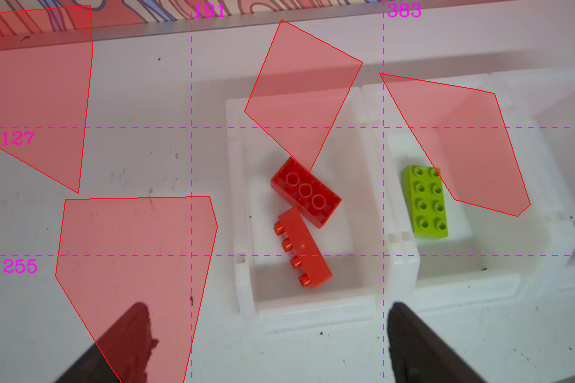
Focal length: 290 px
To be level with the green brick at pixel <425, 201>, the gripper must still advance seventeen centimetres.
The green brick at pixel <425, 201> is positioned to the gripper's right.
